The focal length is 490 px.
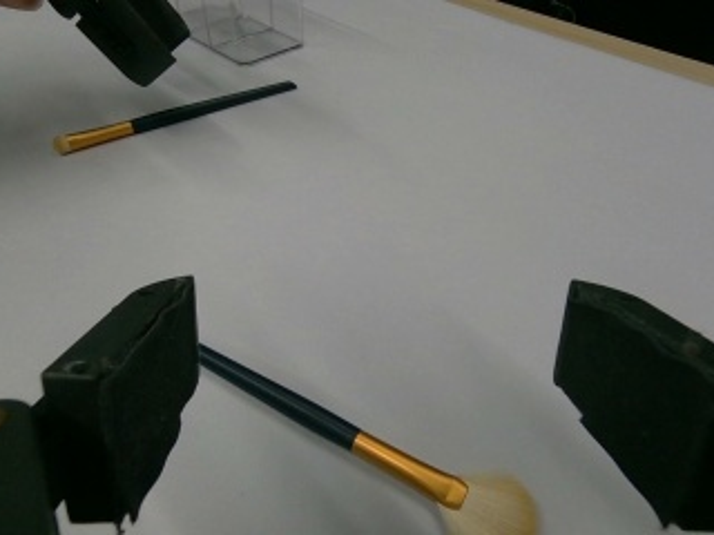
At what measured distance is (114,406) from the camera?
64 mm

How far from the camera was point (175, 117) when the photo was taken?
292 millimetres

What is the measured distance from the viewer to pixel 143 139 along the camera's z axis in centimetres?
28.1

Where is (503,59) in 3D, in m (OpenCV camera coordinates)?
(0.108, -0.155, 0.364)

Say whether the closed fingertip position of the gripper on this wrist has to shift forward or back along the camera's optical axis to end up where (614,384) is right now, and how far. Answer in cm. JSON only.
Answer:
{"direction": "back", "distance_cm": 3.0}

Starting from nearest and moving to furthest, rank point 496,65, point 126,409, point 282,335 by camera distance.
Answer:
point 126,409, point 282,335, point 496,65

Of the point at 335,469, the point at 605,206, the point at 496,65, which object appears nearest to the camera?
the point at 335,469

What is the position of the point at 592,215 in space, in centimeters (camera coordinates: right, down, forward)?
(11.5, -2.6, 24.3)

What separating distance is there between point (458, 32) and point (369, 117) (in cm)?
15.8

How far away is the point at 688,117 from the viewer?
311mm

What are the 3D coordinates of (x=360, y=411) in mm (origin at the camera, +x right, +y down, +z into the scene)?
(1, 49, 167)

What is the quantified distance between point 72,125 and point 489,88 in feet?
0.892

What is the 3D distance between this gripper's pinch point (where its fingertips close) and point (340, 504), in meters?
0.073

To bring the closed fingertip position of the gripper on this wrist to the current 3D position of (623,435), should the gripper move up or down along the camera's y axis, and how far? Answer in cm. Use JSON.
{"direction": "down", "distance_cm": 2.1}

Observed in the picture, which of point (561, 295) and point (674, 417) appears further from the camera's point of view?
point (561, 295)

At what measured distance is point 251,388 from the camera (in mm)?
168

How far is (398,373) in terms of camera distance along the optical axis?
0.177 meters

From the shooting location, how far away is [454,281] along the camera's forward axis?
209 millimetres

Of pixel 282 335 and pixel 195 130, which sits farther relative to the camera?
pixel 195 130

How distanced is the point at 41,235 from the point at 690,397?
0.253m

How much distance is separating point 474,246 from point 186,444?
0.478ft

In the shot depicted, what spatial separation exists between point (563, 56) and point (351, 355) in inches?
12.20

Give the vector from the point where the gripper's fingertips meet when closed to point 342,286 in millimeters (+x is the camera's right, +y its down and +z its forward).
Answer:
(-9, 1, 93)

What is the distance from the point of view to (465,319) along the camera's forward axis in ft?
0.641

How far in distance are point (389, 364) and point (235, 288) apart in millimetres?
73

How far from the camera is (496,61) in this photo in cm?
36.2

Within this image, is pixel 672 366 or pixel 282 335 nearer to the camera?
pixel 672 366
